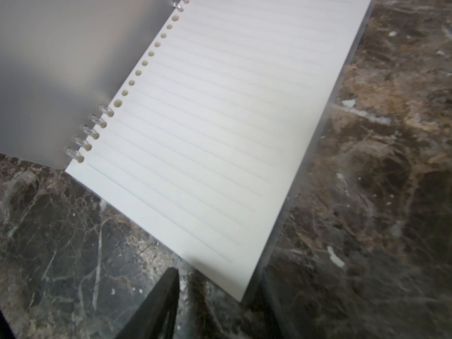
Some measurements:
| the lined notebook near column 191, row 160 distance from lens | 12.4 centimeters |
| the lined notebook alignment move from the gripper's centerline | 1.9 centimeters left; 3.7 centimeters up |
